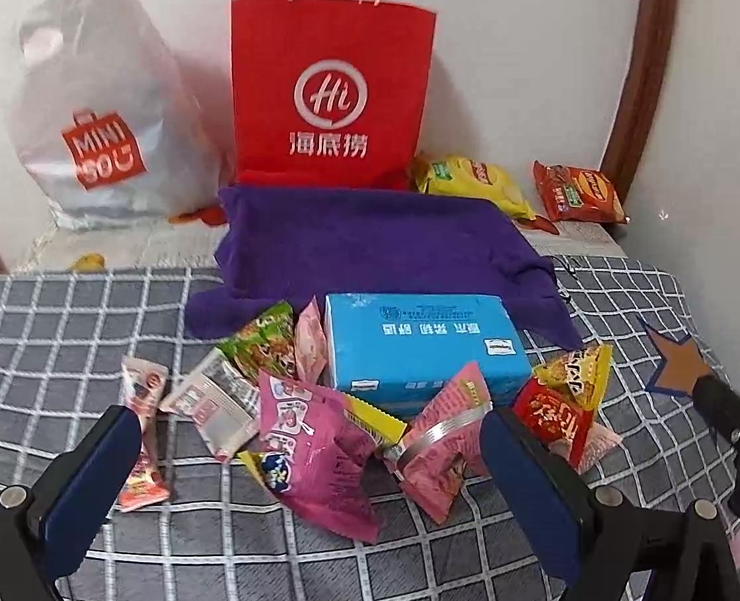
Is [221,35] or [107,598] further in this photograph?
[221,35]

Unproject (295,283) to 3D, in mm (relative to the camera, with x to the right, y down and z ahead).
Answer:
(-73, -17, 398)

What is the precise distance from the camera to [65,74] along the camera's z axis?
0.896 ft

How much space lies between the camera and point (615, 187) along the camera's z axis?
70.1 centimetres

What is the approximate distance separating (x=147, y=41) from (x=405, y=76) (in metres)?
0.291

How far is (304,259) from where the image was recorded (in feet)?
1.418

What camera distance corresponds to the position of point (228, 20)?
42.7cm

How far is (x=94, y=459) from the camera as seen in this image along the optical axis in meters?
0.071

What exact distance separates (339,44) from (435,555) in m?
0.483

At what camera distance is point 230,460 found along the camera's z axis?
261 millimetres

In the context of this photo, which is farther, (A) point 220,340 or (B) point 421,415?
(A) point 220,340

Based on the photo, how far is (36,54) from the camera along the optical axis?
243 millimetres

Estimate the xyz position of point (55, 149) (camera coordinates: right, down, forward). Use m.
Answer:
(-0.361, -0.180, 0.346)

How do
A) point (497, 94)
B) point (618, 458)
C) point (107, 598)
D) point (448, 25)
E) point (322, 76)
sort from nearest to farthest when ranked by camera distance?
point (107, 598) < point (618, 458) < point (322, 76) < point (448, 25) < point (497, 94)

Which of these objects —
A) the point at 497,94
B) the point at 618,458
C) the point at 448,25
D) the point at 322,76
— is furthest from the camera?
the point at 497,94

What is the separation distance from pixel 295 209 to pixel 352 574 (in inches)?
15.49

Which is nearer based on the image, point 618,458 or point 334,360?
point 334,360

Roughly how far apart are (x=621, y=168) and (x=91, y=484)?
0.887m

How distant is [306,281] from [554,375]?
0.255 m

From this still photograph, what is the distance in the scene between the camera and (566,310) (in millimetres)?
390

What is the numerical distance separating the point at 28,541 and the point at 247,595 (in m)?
0.195

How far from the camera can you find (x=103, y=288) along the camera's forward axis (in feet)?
1.133

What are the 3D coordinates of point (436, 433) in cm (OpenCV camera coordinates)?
(4.4, 8.5, 24.9)
